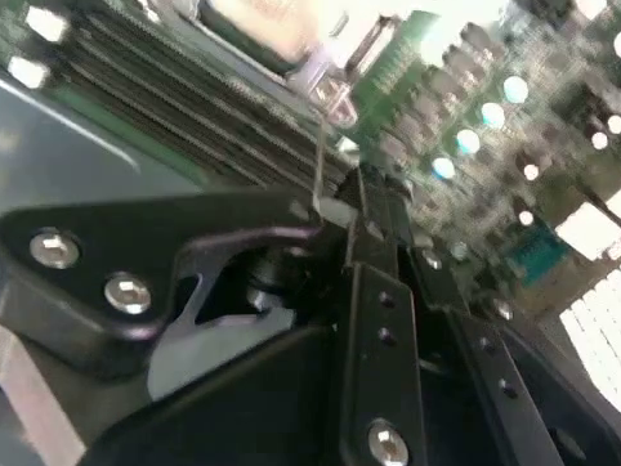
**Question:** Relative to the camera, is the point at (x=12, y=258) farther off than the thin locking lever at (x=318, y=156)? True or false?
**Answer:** false

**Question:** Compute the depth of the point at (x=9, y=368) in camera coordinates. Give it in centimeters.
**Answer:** 7.2

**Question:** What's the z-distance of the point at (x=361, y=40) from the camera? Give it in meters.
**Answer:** 0.185

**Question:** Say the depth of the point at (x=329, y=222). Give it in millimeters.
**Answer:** 121

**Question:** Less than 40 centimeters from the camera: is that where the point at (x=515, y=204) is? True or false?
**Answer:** true

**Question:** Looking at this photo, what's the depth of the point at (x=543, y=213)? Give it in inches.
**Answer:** 8.3

